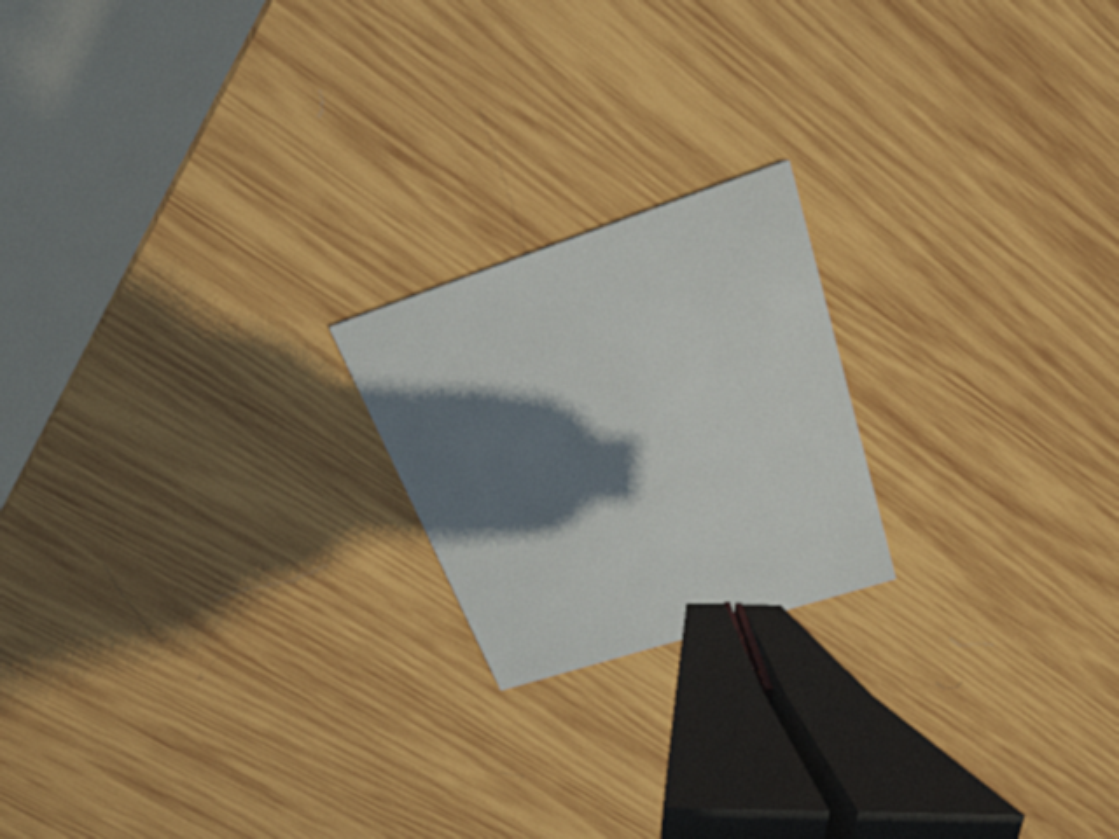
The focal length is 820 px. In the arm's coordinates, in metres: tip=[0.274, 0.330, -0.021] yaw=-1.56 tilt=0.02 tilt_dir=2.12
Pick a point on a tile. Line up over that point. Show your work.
Tile: pixel (628, 429)
Spot straight below the gripper: (678, 457)
Error right in the image ≈ -0.012 m
Error up in the image ≈ 0.006 m
Image right, in the arm's axes = (cos(yaw), sin(yaw)) = (cos(-1.56), sin(-1.56)) = (0.011, -1.000)
Image up, in the arm's axes = (-sin(yaw), cos(yaw)) = (1.000, 0.011)
Move = error right * image right + error up * image up = -0.012 * (0.011, -1.000) + 0.006 * (1.000, 0.011) = (0.006, 0.012) m
New position = tip + move = (0.274, 0.330) + (0.006, 0.012) = (0.280, 0.342) m
Length of the move = sqrt(0.006^2 + 0.012^2) = 0.013 m
Already lined up (within 0.02 m)? 0.013 < 0.02, so yes
